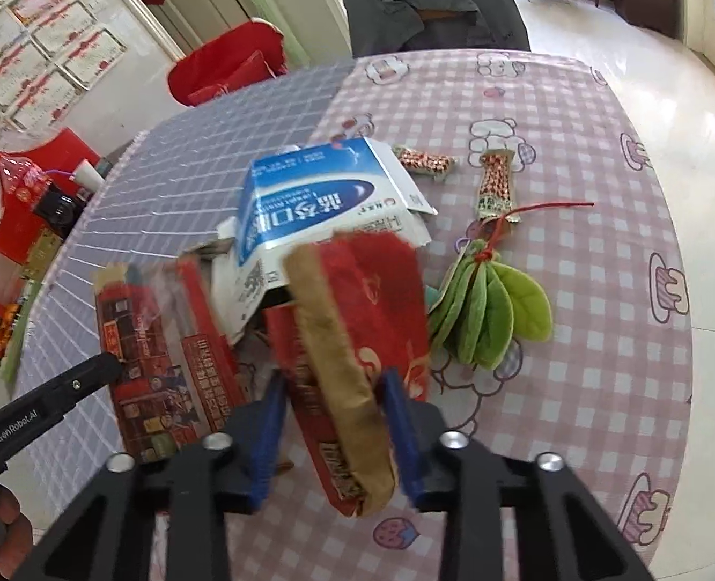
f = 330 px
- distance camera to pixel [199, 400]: 18.7 cm
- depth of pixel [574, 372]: 16.5 cm
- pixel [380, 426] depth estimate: 10.8 cm
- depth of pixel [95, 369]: 14.3 cm
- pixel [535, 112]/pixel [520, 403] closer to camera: Pixel [520, 403]
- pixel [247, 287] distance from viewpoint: 21.0 cm
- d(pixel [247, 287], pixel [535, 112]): 32.0 cm
